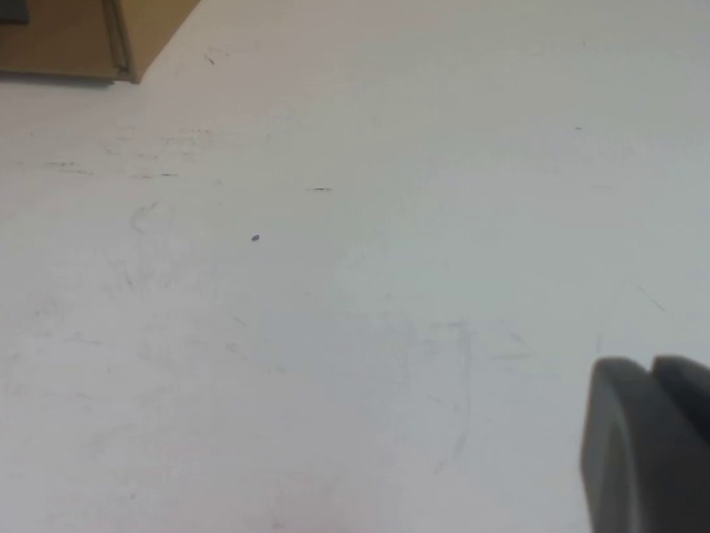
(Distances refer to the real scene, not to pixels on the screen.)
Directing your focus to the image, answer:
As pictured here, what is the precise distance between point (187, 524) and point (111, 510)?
2.5cm

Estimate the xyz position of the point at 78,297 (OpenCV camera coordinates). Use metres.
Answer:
(-0.115, 0.013, 0.323)

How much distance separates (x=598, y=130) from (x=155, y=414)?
27.1cm

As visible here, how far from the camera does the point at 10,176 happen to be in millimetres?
392

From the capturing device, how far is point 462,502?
246 mm

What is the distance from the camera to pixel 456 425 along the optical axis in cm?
26.9

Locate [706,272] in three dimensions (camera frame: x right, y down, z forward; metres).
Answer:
(0.145, 0.003, 0.326)

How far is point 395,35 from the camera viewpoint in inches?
19.92

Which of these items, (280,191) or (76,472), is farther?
(280,191)

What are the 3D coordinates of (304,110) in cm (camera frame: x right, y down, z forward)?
(-2.8, -8.7, 43.5)

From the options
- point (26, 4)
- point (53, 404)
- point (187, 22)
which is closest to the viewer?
point (53, 404)

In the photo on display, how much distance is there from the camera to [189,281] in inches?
12.93

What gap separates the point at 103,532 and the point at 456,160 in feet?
0.794

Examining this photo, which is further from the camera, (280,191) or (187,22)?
(187,22)

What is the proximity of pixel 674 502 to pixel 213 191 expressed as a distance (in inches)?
12.78

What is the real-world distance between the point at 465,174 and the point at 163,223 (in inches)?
5.79

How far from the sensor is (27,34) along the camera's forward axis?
44.6 cm

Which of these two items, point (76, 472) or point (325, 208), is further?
point (325, 208)

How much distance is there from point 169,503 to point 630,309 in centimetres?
18.8

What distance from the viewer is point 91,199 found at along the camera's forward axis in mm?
375

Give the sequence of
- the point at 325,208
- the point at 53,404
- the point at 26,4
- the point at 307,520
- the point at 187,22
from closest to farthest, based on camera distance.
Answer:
the point at 307,520, the point at 53,404, the point at 325,208, the point at 26,4, the point at 187,22

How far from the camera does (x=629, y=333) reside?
0.988 ft

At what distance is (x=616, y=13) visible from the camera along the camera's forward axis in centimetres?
52.3
